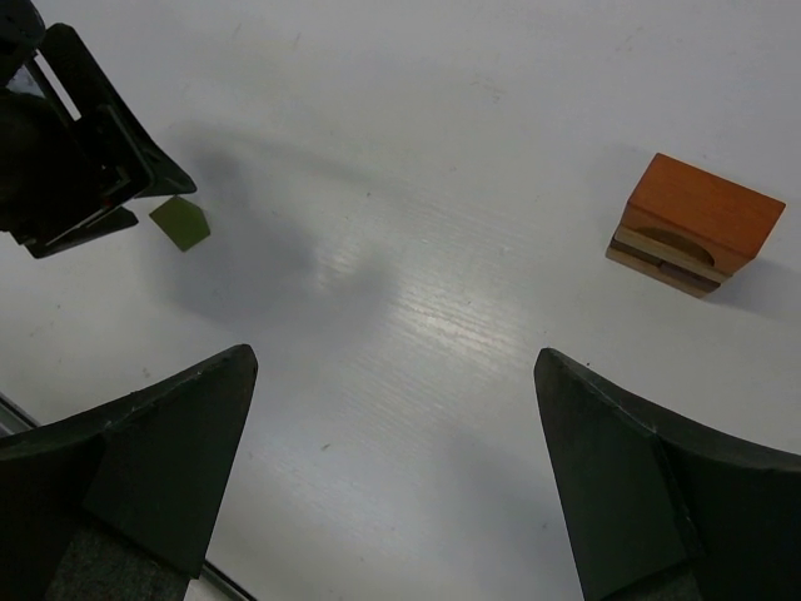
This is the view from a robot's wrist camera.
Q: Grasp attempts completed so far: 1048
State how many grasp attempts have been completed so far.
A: 1048 grasp attempts have been completed so far.
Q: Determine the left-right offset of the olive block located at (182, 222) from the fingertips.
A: 17.6 centimetres to the left
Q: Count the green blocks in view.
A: One green block
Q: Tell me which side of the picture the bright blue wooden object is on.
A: The wooden object is on the right side, but it is orange-brown, not bright blue.
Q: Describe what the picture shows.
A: A wrist-camera view of a pale tabletop shows dark gripper fingers at the bottom, another black gripper by a small green block at the upper left, and an orange-brown wooden object on the right.
